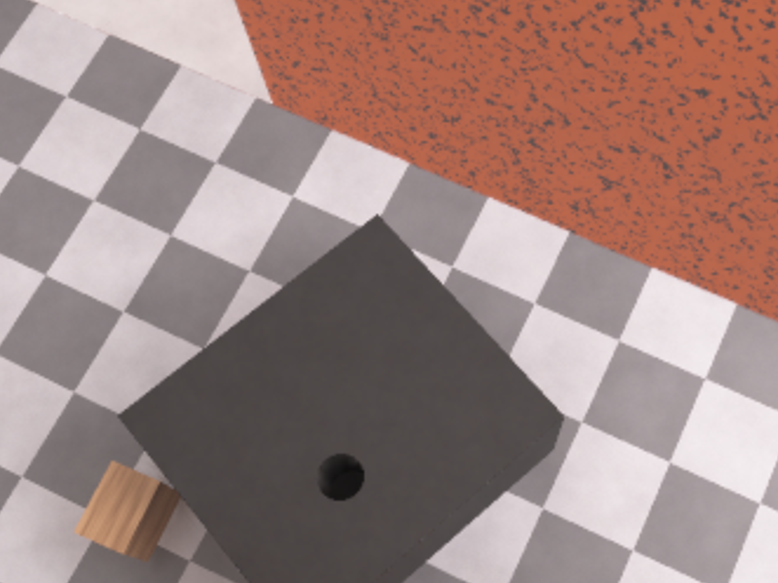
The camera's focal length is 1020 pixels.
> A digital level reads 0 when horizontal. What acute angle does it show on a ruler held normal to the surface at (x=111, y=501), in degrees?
90
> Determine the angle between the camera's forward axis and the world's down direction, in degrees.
21
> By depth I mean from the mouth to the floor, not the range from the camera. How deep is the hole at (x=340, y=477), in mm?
44
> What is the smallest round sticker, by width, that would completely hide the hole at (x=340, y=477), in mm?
22
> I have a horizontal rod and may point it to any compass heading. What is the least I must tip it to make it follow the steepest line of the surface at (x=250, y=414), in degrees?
0
